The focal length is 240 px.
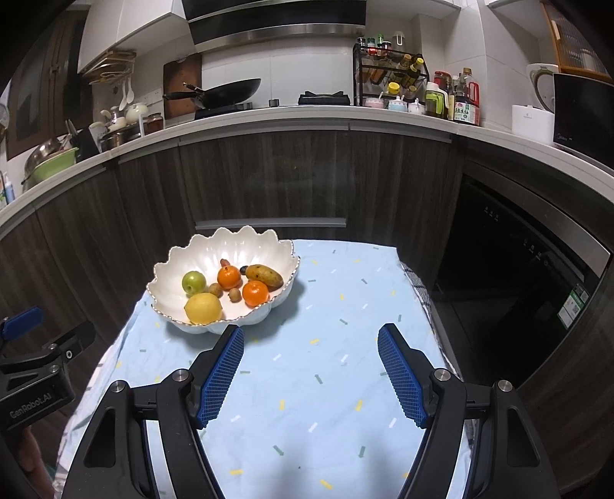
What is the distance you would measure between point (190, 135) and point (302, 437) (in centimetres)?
86.8

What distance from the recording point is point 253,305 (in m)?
0.39

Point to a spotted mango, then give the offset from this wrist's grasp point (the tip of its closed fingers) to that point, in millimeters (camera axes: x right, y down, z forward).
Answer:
[264,275], offset (-82, -18, 276)

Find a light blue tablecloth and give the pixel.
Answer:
(326, 365)

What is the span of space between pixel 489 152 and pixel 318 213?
604mm

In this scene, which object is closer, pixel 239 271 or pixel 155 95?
pixel 239 271

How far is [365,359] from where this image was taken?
0.31 m

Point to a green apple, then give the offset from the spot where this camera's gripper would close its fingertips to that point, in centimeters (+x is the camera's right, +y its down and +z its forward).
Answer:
(192, 282), offset (-21.6, -0.5, 26.2)

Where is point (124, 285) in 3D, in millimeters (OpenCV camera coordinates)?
(-854, 91, 831)

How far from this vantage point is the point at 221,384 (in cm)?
8.3

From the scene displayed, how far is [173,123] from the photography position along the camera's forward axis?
3.381ft

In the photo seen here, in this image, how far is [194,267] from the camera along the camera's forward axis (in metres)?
0.47

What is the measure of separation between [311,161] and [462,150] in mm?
518

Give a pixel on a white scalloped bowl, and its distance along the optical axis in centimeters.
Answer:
(280, 255), 46.5 centimeters

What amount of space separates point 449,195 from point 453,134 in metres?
0.22

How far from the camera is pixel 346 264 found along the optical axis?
50.2 cm

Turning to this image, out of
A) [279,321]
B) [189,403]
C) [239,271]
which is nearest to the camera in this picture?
[189,403]

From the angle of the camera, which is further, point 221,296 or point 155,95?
point 155,95

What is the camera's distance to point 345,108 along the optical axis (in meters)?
0.57

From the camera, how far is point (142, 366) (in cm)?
28.2

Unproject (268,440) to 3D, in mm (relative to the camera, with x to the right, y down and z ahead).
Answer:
(-49, 204, 217)

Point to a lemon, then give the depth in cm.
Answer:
(203, 308), 33.3 cm
